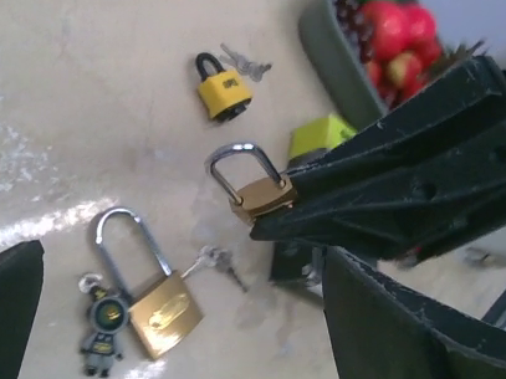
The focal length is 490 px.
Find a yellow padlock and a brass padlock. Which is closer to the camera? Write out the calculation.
Yellow padlock: pixel (224, 92), depth ≈ 45.3 cm
Brass padlock: pixel (165, 313), depth ≈ 36.8 cm
Compare the depths: 36.8 < 45.3
Closer to the camera: brass padlock
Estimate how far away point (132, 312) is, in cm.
35.3
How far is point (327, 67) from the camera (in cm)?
58.6
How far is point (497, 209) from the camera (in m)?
0.220
